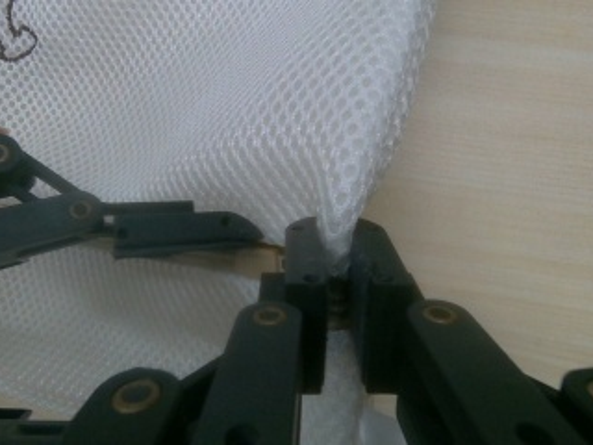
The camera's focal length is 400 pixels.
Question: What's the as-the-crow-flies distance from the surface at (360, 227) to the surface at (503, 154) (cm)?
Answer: Roughly 9.3 centimetres.

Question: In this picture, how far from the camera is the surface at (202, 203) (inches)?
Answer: About 5.0 inches from the camera.

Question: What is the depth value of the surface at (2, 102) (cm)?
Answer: 17.6 centimetres or so.

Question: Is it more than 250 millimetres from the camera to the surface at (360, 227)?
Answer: no

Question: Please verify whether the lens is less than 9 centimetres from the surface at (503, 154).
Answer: no

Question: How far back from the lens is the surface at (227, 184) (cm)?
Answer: Approximately 11.9 centimetres.

